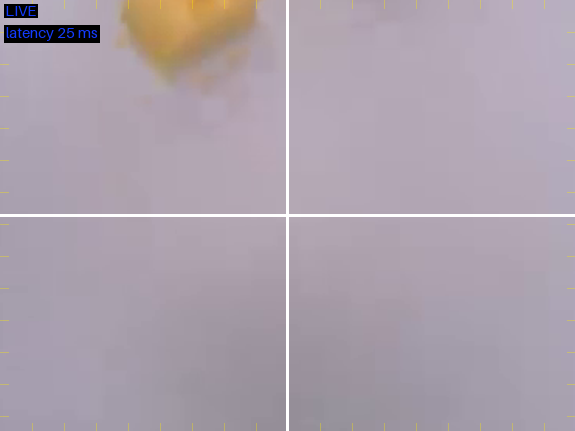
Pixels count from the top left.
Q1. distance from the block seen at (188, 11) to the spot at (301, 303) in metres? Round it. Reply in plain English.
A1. The actual distance between the block seen at (188, 11) and the spot at (301, 303) is close to 0.12 m.

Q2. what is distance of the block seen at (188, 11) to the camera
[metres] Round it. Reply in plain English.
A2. The depth of the block seen at (188, 11) is 0.23 m.

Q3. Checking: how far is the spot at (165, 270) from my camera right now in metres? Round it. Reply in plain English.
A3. The spot at (165, 270) has a depth from the camera of 0.21 m.

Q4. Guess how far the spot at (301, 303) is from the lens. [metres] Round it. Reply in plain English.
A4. In this image, the depth of the spot at (301, 303) is roughly 0.21 m.

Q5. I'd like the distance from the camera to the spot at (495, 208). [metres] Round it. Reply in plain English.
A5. Along the camera's viewing axis, the spot at (495, 208) is 0.23 m out.

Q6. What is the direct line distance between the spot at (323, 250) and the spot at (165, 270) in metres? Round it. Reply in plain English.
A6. Measured in 3D, the distance from the spot at (323, 250) to the spot at (165, 270) is 0.06 m.

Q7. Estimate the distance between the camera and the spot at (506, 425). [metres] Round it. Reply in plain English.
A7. Along the camera's viewing axis, the spot at (506, 425) is 0.20 m out.

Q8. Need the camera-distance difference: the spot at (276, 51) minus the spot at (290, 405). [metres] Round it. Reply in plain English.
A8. The offset in depth of the spot at (276, 51) relative to the spot at (290, 405) is 0.05 m.

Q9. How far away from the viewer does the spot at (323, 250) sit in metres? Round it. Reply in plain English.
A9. In this image, the depth of the spot at (323, 250) is roughly 0.22 m.

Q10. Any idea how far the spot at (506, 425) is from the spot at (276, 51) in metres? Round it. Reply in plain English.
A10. The direct distance between the spot at (506, 425) and the spot at (276, 51) works out to 0.16 m.

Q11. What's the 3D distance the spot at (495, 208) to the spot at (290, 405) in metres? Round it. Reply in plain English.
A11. Measured in 3D, the distance from the spot at (495, 208) to the spot at (290, 405) is 0.10 m.

